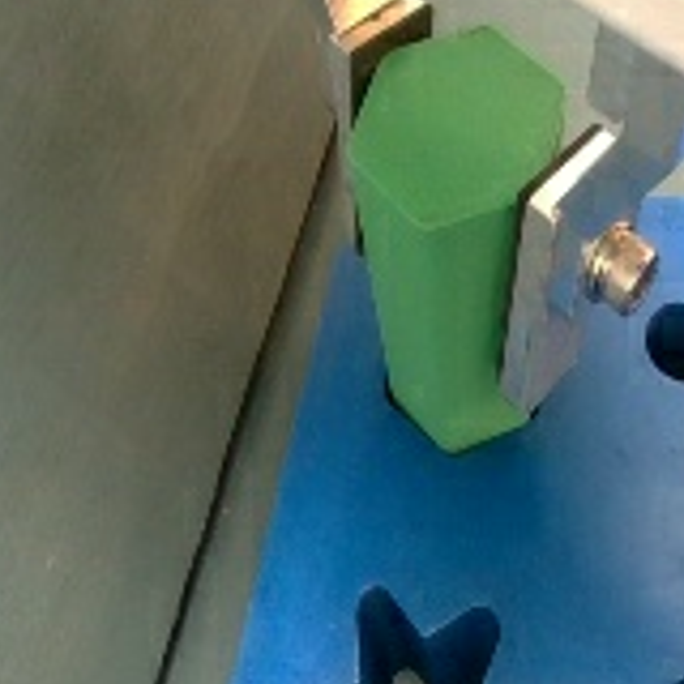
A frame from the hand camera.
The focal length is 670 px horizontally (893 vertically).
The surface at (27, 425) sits 19.1cm from the camera.
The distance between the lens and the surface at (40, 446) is 19.2cm.
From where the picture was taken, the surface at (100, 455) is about 20.1cm away.
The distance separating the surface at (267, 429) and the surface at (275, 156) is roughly 8.1cm.
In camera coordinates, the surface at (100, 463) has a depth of 20.1cm.
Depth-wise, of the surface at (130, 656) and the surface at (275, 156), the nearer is the surface at (130, 656).
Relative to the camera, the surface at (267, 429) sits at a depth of 23.4cm.
